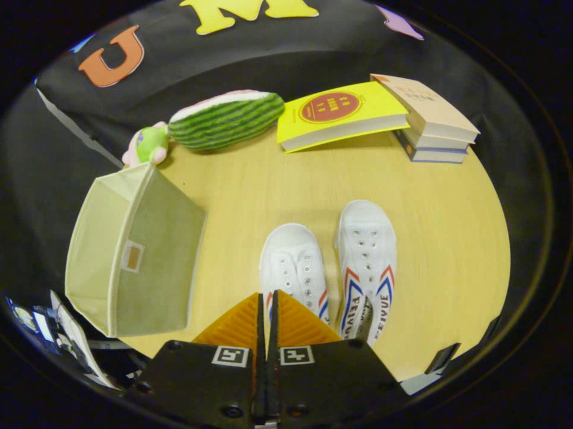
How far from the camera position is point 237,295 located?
0.27 metres

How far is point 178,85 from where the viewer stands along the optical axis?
41.1 cm

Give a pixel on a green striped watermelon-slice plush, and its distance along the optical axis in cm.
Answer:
[225,119], 32.9 cm

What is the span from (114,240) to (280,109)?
525 millimetres

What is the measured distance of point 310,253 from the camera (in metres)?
0.25

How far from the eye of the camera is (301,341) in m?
0.08

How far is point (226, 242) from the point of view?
314 mm

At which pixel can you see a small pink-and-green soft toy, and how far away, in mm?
[147,146], 383 mm

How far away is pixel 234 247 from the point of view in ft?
1.01

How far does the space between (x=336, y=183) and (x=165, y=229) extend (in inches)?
11.72

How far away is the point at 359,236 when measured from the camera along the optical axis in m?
0.25

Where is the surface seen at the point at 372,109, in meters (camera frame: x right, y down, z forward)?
(0.175, -0.232, 0.292)

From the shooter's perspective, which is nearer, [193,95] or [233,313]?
[233,313]

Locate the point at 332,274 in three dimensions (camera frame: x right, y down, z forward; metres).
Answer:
(0.068, 0.099, 0.260)

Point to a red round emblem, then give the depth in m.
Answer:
(338, 116), 0.324 m

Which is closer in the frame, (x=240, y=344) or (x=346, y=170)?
(x=240, y=344)

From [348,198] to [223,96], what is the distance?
343 mm

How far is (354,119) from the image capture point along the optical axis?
0.996 feet

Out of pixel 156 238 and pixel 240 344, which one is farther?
pixel 156 238

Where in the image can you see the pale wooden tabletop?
[434, 238]

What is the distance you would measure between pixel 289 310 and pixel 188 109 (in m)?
0.46
